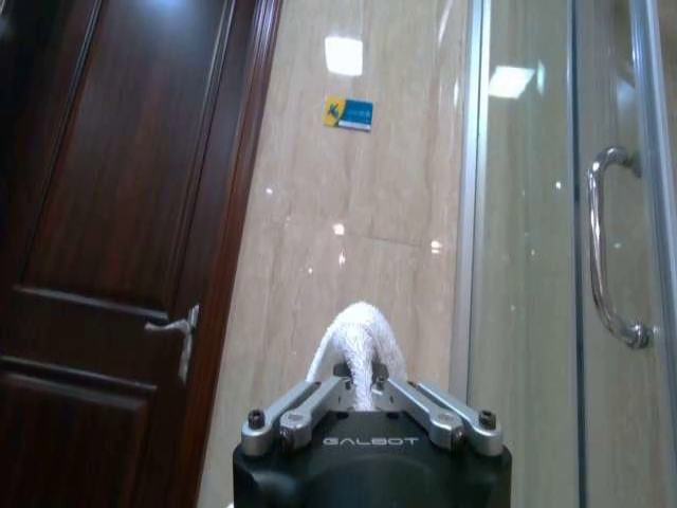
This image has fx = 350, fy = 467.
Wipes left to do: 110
Estimate the distance from the camera to pixel 380,349. Give it in centimeters.
Answer: Roughly 21.0 centimetres from the viewpoint.
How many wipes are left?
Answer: 110 wipes
Does pixel 470,52 appear deeper in the image than the towel at 360,334? Yes or no?
Answer: Yes
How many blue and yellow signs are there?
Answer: Just one
Check: pixel 336,437 nearer than 30 centimetres to camera? Yes or no?
Answer: Yes
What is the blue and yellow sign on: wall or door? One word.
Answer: Wall
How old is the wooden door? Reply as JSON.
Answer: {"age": null, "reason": "can't tell from the photo"}
What's the distance between the towel at 360,334 and pixel 336,437, in centimeters?
Answer: I'd say 7.9 centimetres.
